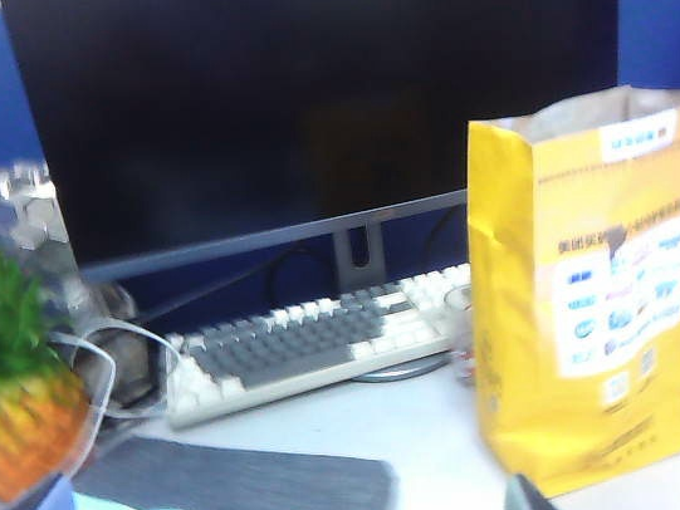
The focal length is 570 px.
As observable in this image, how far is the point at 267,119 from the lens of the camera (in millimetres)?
560

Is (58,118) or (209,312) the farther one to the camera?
(209,312)

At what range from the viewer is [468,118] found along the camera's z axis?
0.62 meters

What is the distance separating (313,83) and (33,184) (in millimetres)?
297

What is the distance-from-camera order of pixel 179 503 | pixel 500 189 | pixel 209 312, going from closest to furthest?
pixel 500 189 < pixel 179 503 < pixel 209 312

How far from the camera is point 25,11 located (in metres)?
0.47

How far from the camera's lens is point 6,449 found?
48.2 centimetres

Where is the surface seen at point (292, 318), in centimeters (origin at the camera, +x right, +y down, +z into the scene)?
(-6.0, 8.0, 71.9)

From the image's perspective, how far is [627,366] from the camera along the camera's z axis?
404 mm

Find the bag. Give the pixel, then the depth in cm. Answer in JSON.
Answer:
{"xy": [595, 276], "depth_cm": 36.8}

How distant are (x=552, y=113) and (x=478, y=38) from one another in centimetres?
21.6

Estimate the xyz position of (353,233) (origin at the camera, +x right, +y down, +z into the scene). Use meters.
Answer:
(0.017, -0.028, 0.719)

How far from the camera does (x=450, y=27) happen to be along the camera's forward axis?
0.59 m

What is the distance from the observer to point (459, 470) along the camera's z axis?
472 millimetres

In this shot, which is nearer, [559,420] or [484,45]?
[559,420]

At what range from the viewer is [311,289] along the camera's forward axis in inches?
31.74

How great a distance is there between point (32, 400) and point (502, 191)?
0.42 metres

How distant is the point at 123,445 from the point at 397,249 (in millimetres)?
425
